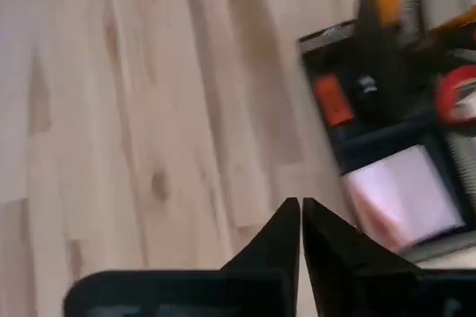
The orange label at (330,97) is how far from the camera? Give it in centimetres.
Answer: About 27.0 centimetres from the camera.
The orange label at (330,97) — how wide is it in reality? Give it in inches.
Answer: 0.9 inches
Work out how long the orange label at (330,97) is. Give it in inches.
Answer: I make the orange label at (330,97) about 1.9 inches.
